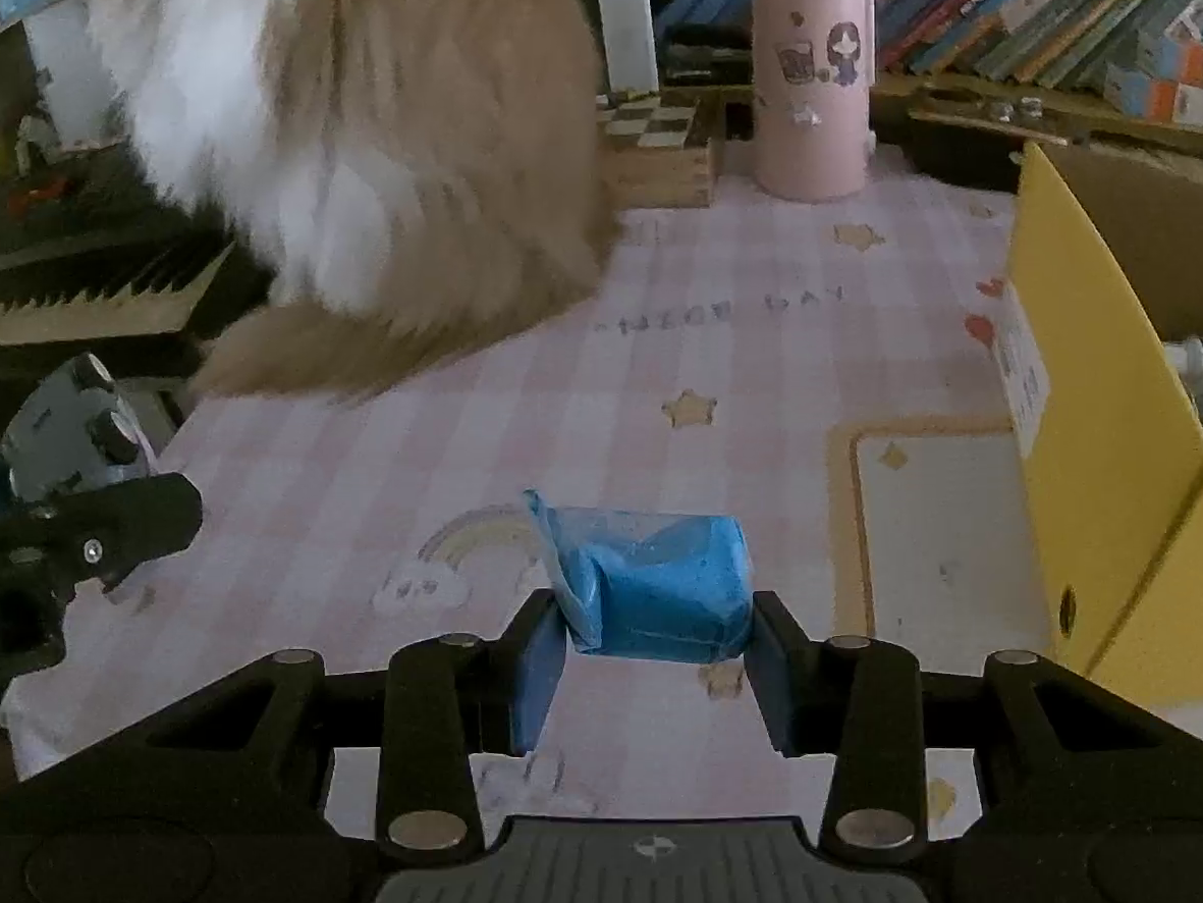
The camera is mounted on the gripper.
### How far away does the small blue plastic-wrapped packet @ <666, 585> sit from the point where this was shot (centimeters)? Roughly is fine. Reply in plain English.
The distance from the camera to the small blue plastic-wrapped packet @ <666, 585> is 13 centimeters.

### How far away does the pink cylindrical container @ <809, 88> sit from the point where this was shot (centimeters)? Roughly is fine. Reply in plain English.
The distance from the camera to the pink cylindrical container @ <809, 88> is 46 centimeters.

### How far away does the yellow cardboard box @ <1187, 524> sit from the point where this was shot (centimeters)? Roughly is fine. Reply in plain English.
The distance from the camera to the yellow cardboard box @ <1187, 524> is 15 centimeters.

### How far away does the worktop @ <779, 320> sit from the point where this was shot (centimeters)? Roughly is fine. Reply in plain English.
The distance from the camera to the worktop @ <779, 320> is 40 centimeters.

